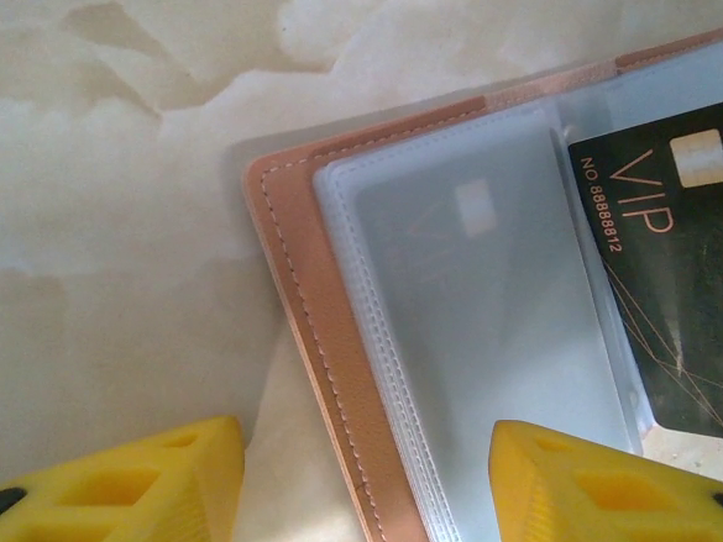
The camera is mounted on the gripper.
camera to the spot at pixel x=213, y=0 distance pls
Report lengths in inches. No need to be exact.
~3in
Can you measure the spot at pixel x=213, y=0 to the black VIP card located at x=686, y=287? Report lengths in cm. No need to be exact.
~11cm
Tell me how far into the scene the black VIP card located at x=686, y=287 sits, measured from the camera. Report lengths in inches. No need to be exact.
~4in
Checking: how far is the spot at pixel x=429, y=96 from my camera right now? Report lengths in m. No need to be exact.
~0.11m
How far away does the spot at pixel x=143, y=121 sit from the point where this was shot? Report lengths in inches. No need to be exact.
~3in
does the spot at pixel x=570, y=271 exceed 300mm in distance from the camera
no
